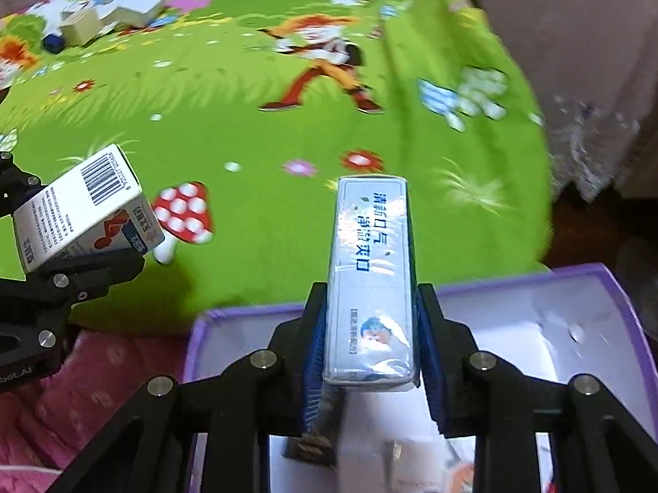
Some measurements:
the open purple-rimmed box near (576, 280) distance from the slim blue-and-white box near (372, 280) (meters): 0.22
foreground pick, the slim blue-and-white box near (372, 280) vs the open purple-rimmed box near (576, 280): slim blue-and-white box
